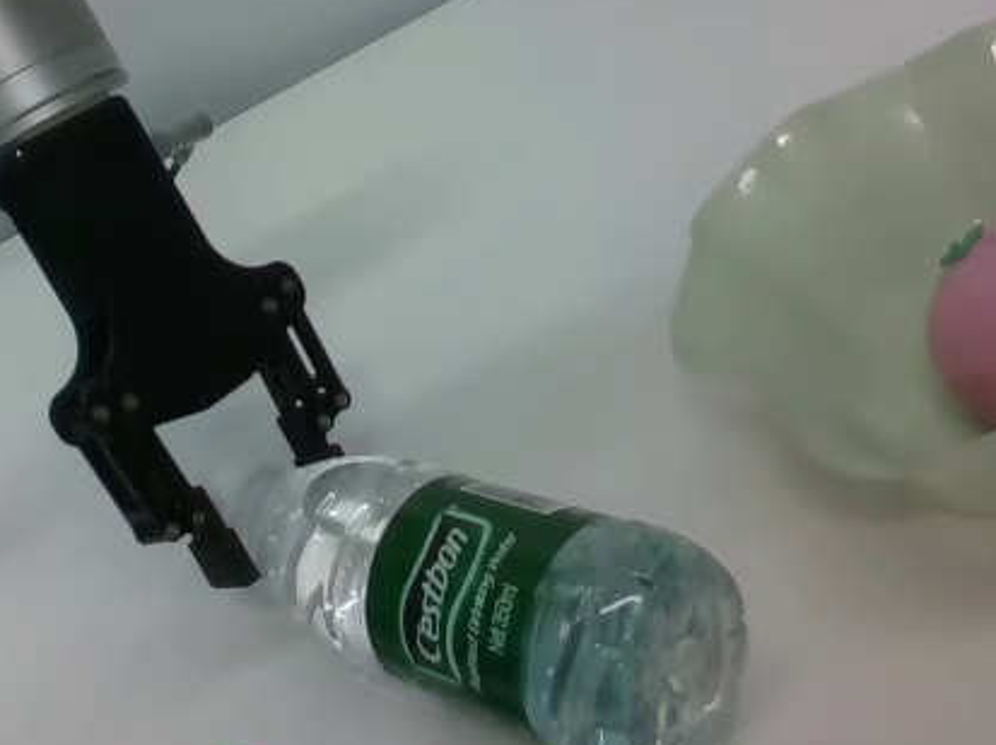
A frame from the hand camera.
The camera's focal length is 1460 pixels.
**What's the z-distance of the bottle seen at (x=589, y=625) from the camera (mm)? A rough figure will do. Tell me briefly.**
The camera is 339 mm from the bottle seen at (x=589, y=625).

**the bottle seen at (x=589, y=625), width
Answer in mm. A rough figure will do. Tell me briefly.**
Maybe 54 mm.

**How far is the fruit plate seen at (x=825, y=235) from the bottle seen at (x=589, y=625) (mm)? A rough figure will do. Tell me briefly.**
Looks like 195 mm.

